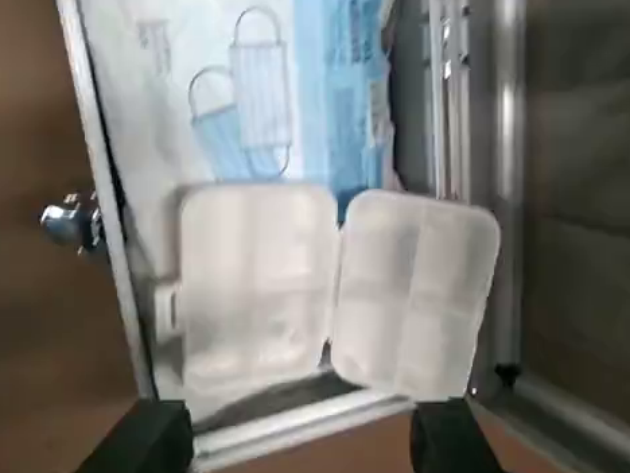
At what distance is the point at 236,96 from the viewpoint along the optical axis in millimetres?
241

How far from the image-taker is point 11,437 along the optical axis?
32.9 centimetres

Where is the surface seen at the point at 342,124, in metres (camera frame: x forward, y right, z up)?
(0.258, 0.014, 0.055)

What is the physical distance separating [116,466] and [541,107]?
0.225 meters

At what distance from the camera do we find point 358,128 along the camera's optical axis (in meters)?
0.261

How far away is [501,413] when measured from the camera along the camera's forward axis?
0.902 feet

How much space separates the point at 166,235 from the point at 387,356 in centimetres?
12.9

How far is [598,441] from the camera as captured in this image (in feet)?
0.769

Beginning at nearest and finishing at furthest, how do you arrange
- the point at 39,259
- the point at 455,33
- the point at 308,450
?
the point at 455,33 < the point at 39,259 < the point at 308,450

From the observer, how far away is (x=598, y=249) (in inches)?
8.64

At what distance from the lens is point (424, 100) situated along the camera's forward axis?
0.257 metres

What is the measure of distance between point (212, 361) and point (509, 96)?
0.635 ft

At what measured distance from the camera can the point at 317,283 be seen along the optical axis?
0.270m

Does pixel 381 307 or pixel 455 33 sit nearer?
pixel 455 33

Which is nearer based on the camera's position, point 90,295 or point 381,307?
point 381,307

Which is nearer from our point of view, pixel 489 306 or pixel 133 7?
pixel 133 7

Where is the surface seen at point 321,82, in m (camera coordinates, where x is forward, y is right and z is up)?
(0.249, 0.003, 0.073)

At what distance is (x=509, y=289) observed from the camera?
274 mm

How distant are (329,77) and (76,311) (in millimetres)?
212

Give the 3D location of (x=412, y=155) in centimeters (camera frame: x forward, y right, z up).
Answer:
(27.5, 5.2, 4.3)

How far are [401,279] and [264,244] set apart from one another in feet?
0.234

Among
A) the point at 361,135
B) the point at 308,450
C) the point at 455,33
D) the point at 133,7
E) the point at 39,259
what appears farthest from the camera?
the point at 308,450
